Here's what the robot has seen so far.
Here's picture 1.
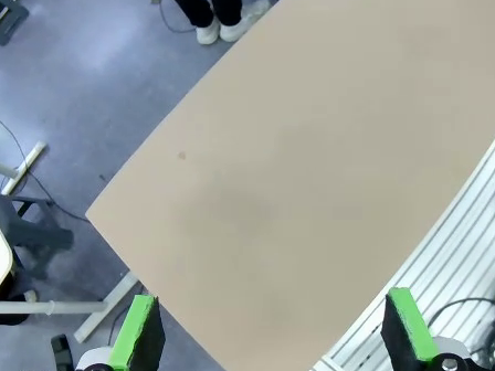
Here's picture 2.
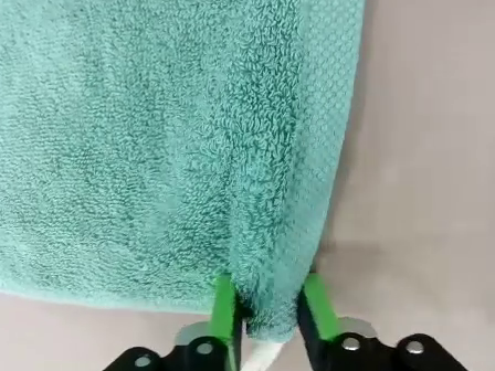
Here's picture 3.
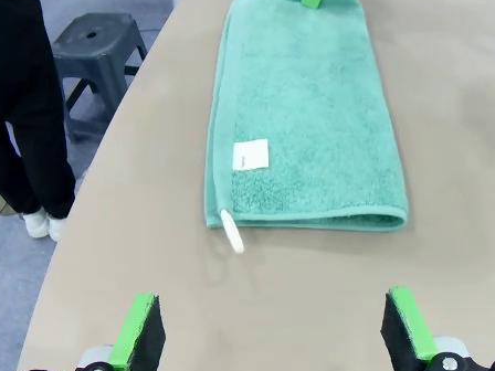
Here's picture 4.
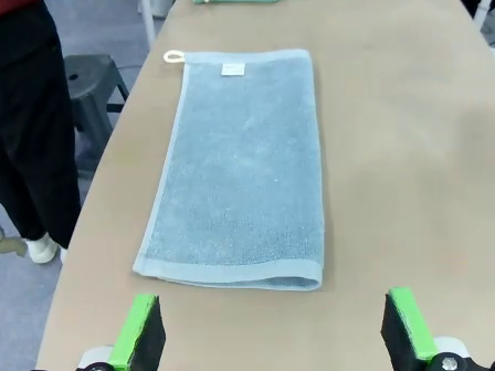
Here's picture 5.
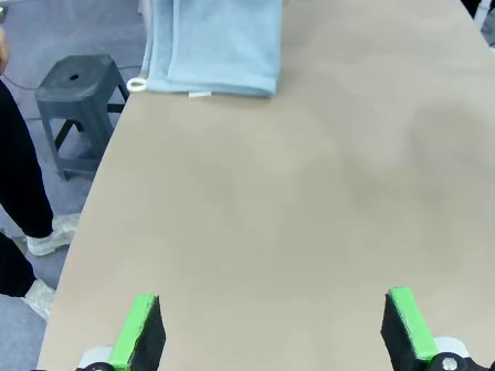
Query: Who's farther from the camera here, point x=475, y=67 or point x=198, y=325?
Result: Farther: point x=475, y=67
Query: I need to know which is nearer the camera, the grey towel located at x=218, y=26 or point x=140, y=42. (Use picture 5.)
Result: It's the grey towel located at x=218, y=26.
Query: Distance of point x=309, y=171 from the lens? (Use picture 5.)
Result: 0.45 m or so.
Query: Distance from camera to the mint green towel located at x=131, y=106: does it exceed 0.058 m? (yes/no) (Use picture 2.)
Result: Yes
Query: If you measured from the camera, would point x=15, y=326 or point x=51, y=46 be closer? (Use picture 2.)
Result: Point x=51, y=46, it seems.
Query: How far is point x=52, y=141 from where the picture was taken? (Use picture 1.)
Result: 2.15 m.
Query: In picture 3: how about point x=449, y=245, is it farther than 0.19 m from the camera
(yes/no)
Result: Yes
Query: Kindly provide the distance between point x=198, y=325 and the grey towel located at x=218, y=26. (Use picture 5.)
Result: About 0.38 m, straight-line.
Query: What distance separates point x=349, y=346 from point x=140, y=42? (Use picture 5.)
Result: Close to 2.22 m.
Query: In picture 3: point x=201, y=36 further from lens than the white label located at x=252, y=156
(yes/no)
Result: Yes
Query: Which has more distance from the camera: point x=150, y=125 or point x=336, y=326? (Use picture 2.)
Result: Probably point x=150, y=125.
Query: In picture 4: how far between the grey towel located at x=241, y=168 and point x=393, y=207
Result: Around 0.17 m, point to point.
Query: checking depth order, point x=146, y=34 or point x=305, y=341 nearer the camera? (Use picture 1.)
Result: Looks like point x=305, y=341.
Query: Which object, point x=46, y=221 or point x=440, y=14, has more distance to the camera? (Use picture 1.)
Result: I think point x=46, y=221.
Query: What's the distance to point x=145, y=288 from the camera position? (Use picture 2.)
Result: I'd say 0.16 m.
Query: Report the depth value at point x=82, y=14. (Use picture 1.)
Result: It's about 2.38 m away.
